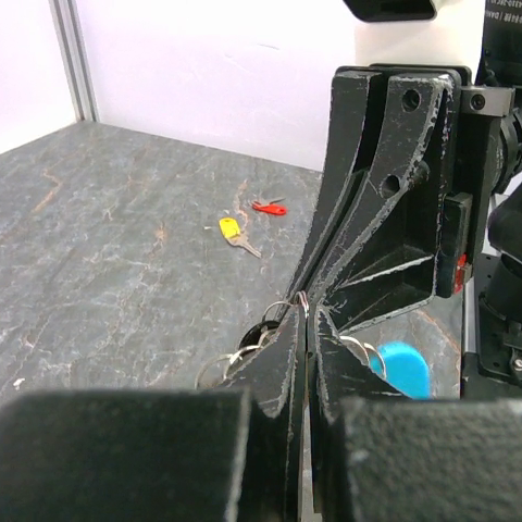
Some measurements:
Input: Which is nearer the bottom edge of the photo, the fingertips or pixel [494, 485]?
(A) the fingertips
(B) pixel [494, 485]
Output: (B)
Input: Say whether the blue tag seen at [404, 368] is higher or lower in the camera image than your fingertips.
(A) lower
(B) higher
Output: (A)
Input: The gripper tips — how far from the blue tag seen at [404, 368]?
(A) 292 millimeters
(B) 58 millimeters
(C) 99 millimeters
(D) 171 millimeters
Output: (B)
